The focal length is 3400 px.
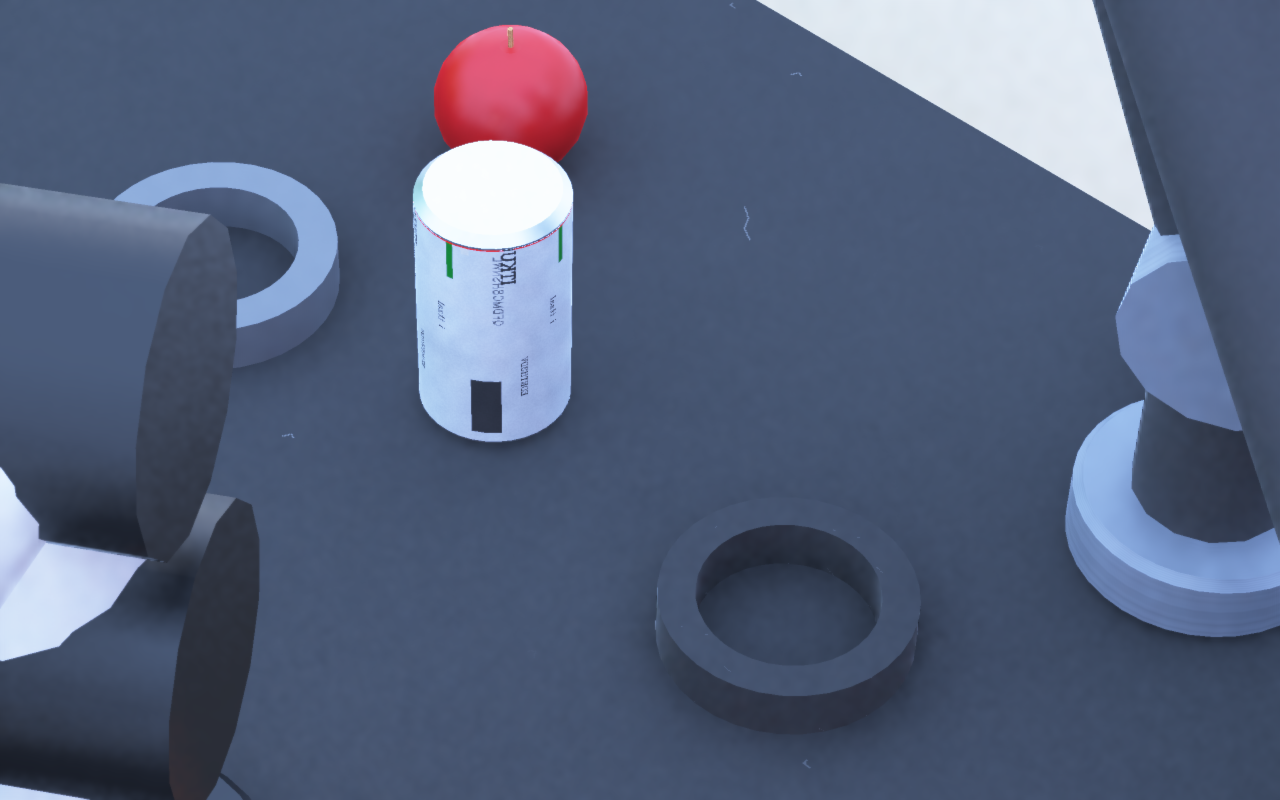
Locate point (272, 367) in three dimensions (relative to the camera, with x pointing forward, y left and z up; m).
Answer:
(1.498, 0.162, 0.014)

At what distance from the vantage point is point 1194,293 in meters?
1.283

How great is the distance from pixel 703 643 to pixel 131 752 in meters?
0.319

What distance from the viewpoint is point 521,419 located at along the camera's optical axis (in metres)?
1.456

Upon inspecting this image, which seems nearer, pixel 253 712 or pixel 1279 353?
pixel 1279 353

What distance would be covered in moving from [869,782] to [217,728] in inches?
11.71

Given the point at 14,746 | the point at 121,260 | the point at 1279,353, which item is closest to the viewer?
the point at 121,260

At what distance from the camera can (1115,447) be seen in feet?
4.682

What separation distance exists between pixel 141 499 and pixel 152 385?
0.035m

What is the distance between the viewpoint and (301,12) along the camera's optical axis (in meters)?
1.671

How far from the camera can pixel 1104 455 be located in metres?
1.424

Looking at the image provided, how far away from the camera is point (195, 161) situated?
1.592 meters

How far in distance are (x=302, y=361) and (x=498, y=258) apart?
0.500 ft

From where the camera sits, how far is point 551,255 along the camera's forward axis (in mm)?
1400

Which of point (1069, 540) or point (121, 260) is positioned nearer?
point (121, 260)

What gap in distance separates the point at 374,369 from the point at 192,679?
15.55 inches

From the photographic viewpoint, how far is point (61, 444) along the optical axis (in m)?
1.009

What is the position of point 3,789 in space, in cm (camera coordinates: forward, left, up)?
(115.5, 21.6, -13.2)

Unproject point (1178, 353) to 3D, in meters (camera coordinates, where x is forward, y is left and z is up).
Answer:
(1.306, -0.207, 0.018)

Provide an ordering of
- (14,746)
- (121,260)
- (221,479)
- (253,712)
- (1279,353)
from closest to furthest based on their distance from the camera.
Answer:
1. (121,260)
2. (14,746)
3. (1279,353)
4. (253,712)
5. (221,479)

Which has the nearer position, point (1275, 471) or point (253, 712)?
point (1275, 471)

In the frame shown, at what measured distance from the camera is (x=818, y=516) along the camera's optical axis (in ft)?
4.628

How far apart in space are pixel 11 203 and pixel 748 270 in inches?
22.20
